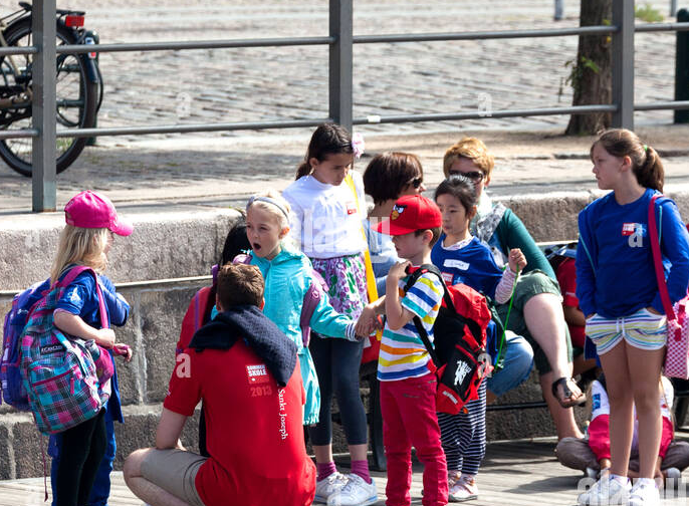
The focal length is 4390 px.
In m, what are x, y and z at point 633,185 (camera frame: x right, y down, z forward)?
(1.05, -0.25, 15.97)

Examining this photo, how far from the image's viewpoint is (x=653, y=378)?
52.9ft

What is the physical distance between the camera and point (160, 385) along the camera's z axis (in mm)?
17995

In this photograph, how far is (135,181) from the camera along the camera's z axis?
20313mm

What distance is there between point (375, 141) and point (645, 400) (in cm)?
695

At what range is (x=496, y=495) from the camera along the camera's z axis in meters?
17.1

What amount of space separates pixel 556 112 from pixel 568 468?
87.5 inches

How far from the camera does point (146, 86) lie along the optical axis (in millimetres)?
25849

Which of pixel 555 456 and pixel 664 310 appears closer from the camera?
pixel 664 310

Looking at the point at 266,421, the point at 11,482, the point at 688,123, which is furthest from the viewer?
the point at 688,123

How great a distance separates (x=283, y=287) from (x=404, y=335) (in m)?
0.46

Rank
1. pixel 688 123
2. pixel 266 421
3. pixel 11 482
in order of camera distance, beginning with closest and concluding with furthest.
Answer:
1. pixel 266 421
2. pixel 11 482
3. pixel 688 123

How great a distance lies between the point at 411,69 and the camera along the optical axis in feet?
91.6

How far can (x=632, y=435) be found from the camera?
53.7ft

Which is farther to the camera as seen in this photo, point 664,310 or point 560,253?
point 560,253

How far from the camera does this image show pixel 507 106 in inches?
1003

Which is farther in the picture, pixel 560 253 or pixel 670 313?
pixel 560 253

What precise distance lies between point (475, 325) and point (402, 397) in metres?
0.65

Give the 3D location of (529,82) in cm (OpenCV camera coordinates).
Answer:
(115, -106, 2732)

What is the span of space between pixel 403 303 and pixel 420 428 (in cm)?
44

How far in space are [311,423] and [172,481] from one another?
1248mm

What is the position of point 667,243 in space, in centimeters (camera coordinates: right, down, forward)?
(117, -3, 1589)

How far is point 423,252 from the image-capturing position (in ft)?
51.4
